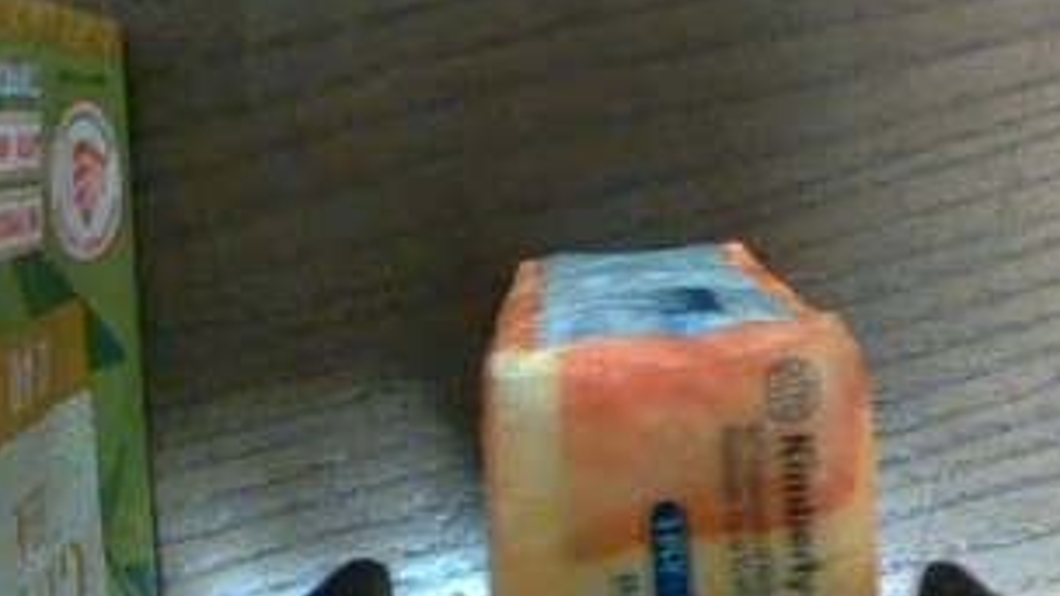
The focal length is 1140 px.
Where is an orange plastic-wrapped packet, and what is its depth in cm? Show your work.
Location: (681, 465)
Opposite edges: (495, 556), (874, 544)
Size in the image = sqrt((874 - 495)**2 + (556 - 544)**2) = 379 px
Actual size ~ 2.5 cm
Distance = focal length * actual size / size in the image = 1140 * 2.5 / 379 = 7.5 cm
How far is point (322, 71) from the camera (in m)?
0.117
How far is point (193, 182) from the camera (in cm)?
11.7
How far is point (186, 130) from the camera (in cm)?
11.7
